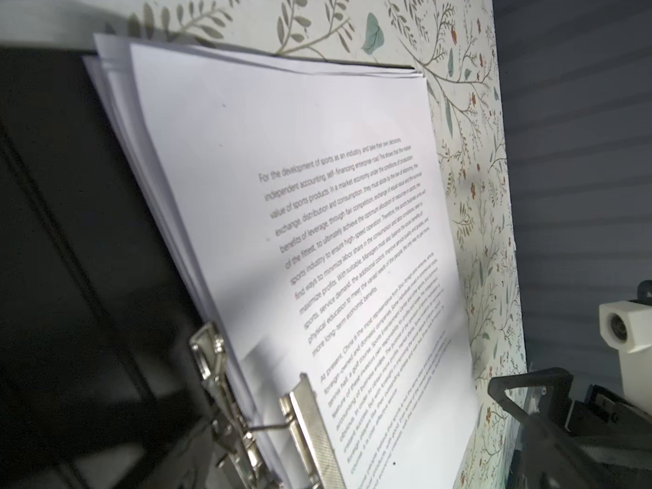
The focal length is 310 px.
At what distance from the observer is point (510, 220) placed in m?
0.483

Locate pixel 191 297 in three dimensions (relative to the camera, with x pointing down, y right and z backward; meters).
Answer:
(0.016, -0.042, -0.106)

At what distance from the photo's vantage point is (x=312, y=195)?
148 millimetres

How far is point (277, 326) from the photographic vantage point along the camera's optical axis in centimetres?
13.0

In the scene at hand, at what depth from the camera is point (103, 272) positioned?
8.9cm

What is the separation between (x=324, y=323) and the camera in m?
0.148

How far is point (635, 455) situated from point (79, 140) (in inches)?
11.34

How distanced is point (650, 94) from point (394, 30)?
0.469m

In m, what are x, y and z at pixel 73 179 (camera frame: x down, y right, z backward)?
(-0.015, -0.061, -0.086)

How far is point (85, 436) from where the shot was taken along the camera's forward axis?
0.275 feet

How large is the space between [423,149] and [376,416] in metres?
0.182

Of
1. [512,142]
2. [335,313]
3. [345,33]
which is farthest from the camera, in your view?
[512,142]

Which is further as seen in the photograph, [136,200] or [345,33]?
[345,33]

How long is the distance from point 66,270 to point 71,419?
0.033 meters

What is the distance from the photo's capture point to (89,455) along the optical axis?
84mm

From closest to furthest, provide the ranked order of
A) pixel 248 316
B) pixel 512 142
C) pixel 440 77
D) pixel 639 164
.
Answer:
pixel 248 316, pixel 440 77, pixel 639 164, pixel 512 142

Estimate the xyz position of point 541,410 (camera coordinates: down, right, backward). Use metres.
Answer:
(0.146, 0.203, -0.267)

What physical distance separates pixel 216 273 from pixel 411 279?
0.471 ft

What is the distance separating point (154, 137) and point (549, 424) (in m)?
0.137

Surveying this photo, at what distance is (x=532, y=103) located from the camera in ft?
1.657

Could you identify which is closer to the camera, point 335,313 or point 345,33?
point 335,313

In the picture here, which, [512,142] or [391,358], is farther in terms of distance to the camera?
[512,142]

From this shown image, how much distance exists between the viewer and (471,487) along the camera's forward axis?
0.960 feet
